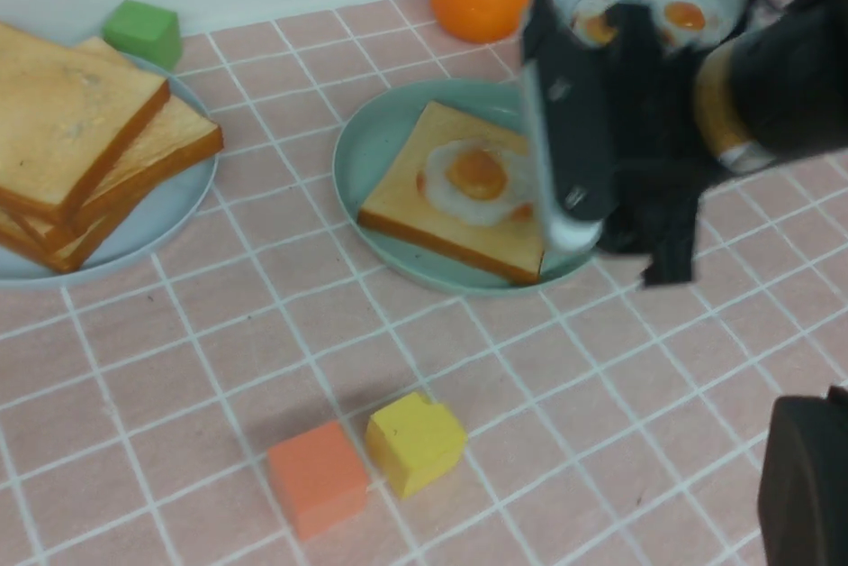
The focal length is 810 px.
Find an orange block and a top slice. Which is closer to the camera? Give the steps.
Orange block: at (318, 477), depth ≈ 36.5 cm
Top slice: at (41, 109), depth ≈ 45.6 cm
Depths: 36.5 < 45.6
Closer to the camera: orange block
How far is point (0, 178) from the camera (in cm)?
41.8
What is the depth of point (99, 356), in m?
0.423
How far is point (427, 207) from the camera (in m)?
0.487
